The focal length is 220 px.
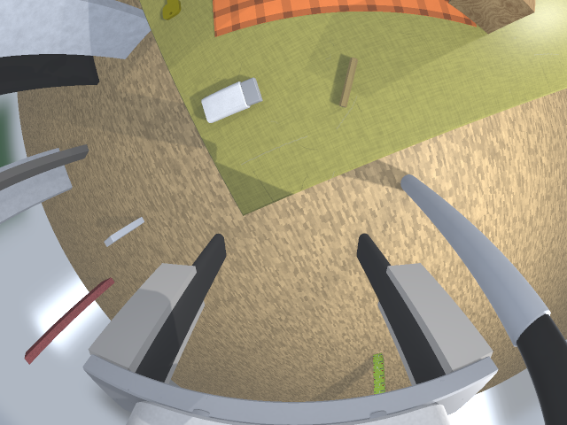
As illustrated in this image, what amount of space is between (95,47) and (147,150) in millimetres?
829

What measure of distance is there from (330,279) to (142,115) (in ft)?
5.347

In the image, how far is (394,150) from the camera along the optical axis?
15.7 cm

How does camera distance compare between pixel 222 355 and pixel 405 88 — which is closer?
pixel 405 88

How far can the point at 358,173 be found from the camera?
102.9 centimetres

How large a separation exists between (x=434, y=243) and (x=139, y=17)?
2.203m

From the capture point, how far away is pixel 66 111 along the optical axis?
1319 mm

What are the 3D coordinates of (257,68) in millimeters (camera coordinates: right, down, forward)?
(-22, -119, 155)

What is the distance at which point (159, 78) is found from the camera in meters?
1.041

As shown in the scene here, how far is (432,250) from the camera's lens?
3.533 ft

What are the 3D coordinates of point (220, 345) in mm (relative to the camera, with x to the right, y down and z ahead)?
(-660, 1389, 1951)

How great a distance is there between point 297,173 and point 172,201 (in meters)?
1.396

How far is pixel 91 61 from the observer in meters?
1.030

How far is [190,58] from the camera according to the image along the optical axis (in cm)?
16.0

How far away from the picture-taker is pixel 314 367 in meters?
1.762

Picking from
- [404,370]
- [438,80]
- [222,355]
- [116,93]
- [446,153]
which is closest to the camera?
[438,80]

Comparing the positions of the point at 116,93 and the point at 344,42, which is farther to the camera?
the point at 116,93
